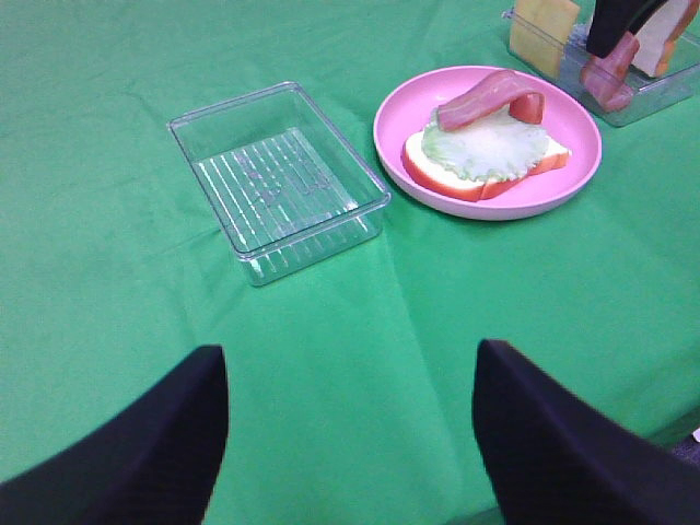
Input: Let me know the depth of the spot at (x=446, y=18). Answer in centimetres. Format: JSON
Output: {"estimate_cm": 71.2}
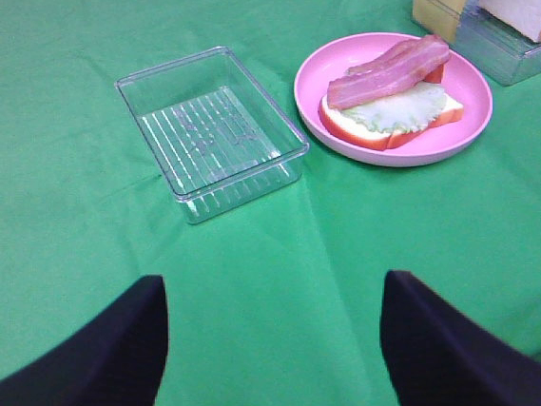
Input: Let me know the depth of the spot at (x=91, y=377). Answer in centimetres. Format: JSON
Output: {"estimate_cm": 7.5}
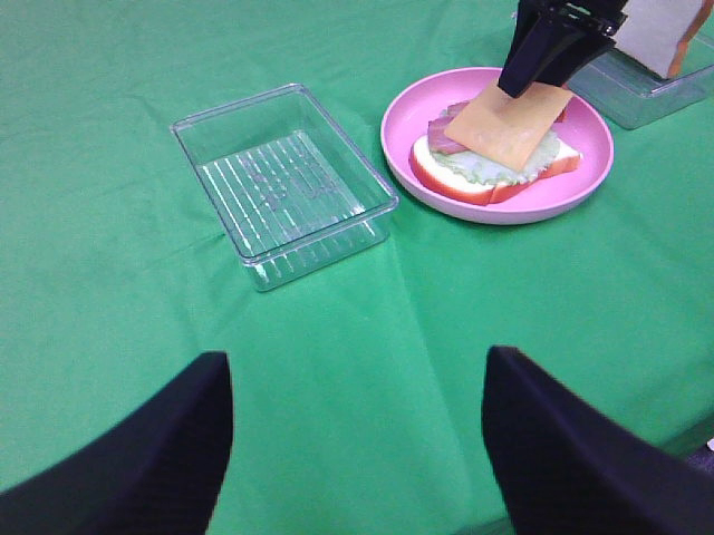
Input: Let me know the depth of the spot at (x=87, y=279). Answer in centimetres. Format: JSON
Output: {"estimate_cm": 45.0}
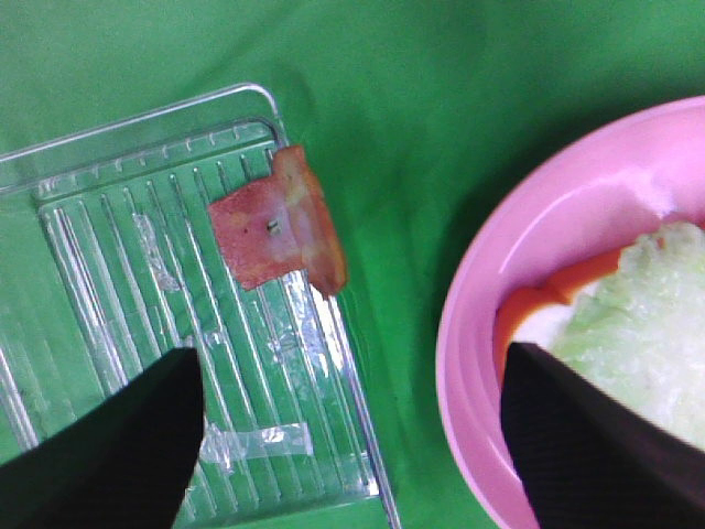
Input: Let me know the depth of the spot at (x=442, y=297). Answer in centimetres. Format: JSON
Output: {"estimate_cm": 24.1}
